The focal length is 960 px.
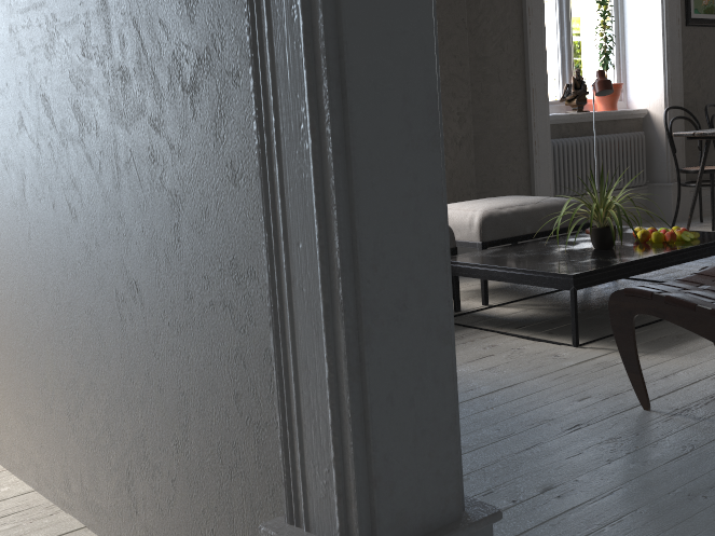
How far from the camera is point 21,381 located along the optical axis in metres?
2.70

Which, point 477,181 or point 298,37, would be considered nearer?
point 298,37

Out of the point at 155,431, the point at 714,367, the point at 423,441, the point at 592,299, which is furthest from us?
the point at 592,299

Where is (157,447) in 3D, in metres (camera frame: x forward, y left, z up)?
(2.03, 0.40, -0.36)

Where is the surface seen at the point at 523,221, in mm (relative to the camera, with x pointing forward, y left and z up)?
(4800, -844, 235)

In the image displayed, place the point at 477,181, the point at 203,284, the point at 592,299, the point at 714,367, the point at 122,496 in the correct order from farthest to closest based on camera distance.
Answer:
the point at 477,181 > the point at 592,299 > the point at 714,367 > the point at 122,496 > the point at 203,284

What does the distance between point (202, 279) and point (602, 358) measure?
7.13ft

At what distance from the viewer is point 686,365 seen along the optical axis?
337cm

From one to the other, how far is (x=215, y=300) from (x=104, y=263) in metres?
0.49

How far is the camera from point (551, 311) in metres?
4.45

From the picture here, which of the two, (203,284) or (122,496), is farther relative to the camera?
(122,496)

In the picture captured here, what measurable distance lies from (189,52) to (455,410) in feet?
2.53

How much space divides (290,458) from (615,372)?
6.80 feet

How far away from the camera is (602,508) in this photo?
226cm

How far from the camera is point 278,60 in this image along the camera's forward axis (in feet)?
4.68

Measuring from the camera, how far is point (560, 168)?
6.72 m

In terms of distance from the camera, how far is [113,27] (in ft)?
6.31

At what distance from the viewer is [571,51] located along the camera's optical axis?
278 inches

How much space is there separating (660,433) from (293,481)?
1519 mm

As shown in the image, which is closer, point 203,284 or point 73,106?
point 203,284

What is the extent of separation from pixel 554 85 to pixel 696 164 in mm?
4884

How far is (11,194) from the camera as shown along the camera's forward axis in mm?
2560

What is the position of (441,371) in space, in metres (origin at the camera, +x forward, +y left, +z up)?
(1.49, -0.13, -0.16)
